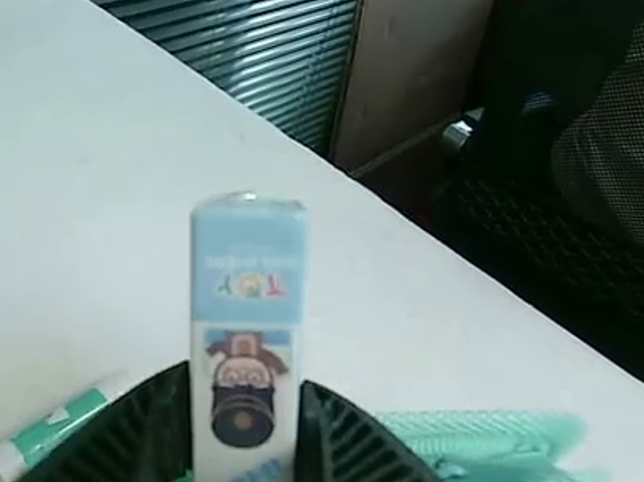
farther one between the surface at (496, 231) and the blue eraser at (249, 282) - the surface at (496, 231)
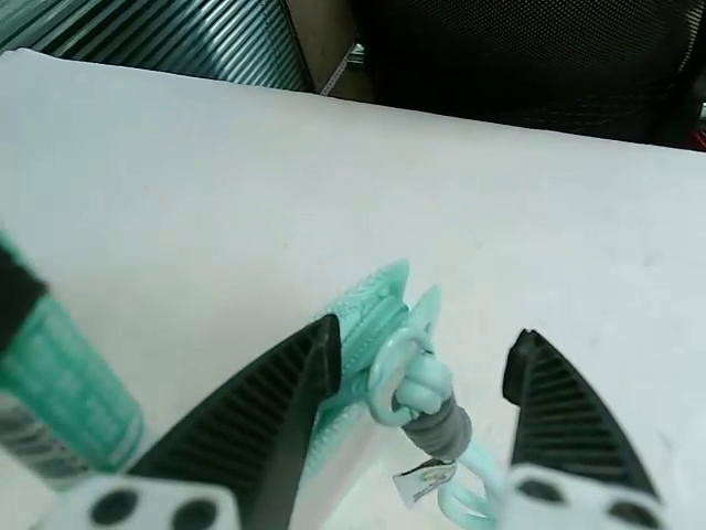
farther one between the surface at (217, 320) and the surface at (233, 117) - the surface at (233, 117)
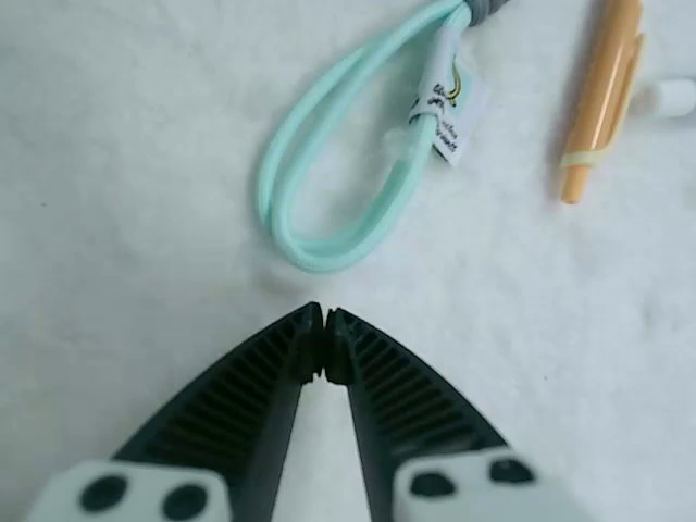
farther one between the surface at (134, 504) and the surface at (320, 422) - the surface at (320, 422)
